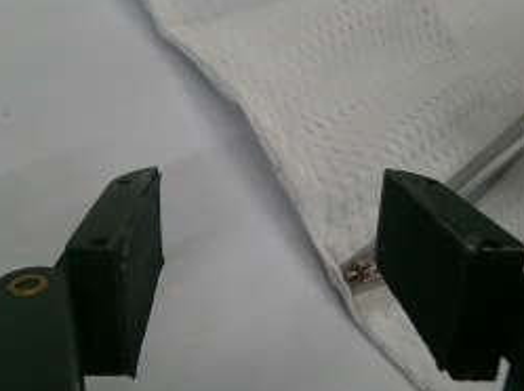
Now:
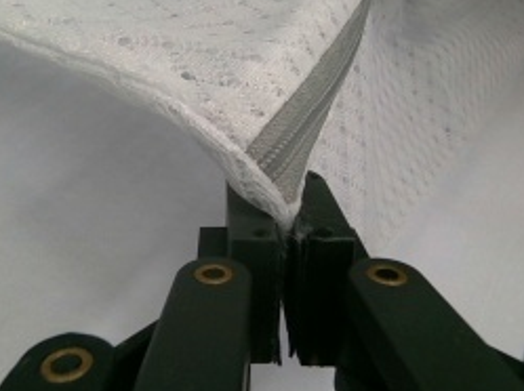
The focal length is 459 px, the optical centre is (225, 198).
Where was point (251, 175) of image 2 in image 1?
moved
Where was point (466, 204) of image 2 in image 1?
out of view
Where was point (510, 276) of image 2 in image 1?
out of view
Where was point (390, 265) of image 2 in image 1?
on the gripper
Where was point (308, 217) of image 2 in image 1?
on the gripper
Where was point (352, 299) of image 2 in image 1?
on the gripper
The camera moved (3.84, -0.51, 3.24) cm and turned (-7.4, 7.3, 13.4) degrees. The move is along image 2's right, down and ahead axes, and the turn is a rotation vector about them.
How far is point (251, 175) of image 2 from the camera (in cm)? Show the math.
Match in image 1: it moved, so can't triangulate
Depth by eye ≈ 9.2 cm
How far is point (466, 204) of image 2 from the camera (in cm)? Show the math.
Match in image 1: out of view, so can't triangulate
Depth by eye ≈ 18.4 cm
